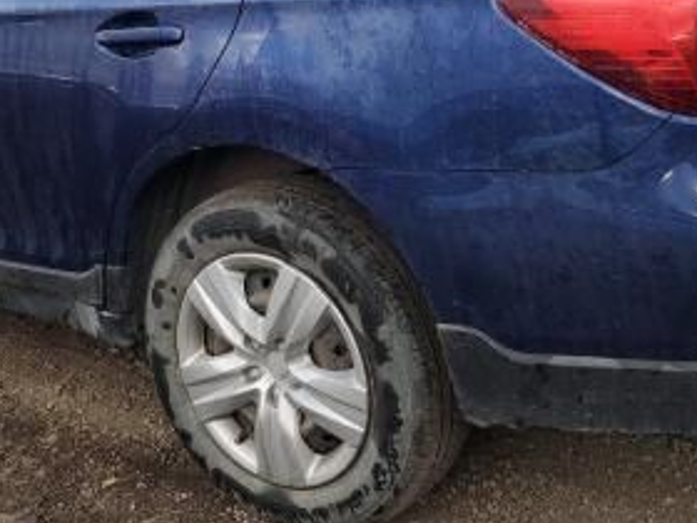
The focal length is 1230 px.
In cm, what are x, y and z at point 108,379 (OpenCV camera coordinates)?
(-74, 37, 382)

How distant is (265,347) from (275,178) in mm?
382

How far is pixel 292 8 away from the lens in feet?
8.36

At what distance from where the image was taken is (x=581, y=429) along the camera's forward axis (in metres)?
2.53

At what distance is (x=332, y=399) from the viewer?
274 centimetres

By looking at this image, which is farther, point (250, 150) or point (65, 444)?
point (65, 444)

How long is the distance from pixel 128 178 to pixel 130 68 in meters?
0.27

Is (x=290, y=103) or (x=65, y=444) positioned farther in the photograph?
(x=65, y=444)

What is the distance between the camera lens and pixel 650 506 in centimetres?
305

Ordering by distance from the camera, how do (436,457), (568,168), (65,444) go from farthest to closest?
(65,444) > (436,457) > (568,168)

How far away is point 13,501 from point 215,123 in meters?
1.17

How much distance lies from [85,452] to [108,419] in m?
0.19

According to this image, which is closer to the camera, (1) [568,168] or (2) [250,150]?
(1) [568,168]

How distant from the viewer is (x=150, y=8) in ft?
9.05

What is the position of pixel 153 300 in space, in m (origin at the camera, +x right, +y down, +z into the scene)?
(-0.47, 0.09, 2.96)

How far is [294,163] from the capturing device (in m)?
2.71

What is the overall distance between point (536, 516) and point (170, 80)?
133cm

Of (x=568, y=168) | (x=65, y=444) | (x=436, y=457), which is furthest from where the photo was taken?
(x=65, y=444)

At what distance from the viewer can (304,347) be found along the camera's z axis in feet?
9.03

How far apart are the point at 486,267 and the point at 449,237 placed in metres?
0.09

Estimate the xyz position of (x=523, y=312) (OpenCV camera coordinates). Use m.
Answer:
(0.33, 0.09, 2.43)

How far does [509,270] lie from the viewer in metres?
2.41

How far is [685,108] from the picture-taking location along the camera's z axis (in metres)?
2.22
